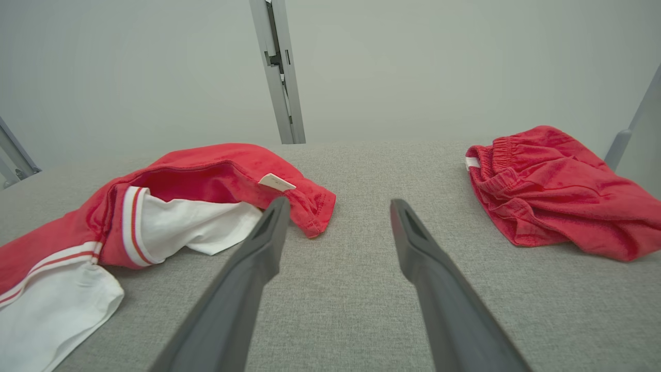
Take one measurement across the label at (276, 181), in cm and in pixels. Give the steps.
Real span ≈ 3.1 cm
Edges: (263, 177), (294, 188)
Apparent span = √((294 - 263)² + (188 - 177)²) = 33 px
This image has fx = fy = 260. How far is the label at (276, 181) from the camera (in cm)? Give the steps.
Depth = focal length · real span / apparent span = 260 · 3.1 / 33 = 24.4 cm
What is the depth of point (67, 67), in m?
0.709
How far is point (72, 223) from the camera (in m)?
0.235
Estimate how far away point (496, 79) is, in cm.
65.3
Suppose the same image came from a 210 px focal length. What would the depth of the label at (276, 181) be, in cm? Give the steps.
Depth = focal length · real span / apparent span = 210 · 3.1 / 33 = 19.7 cm
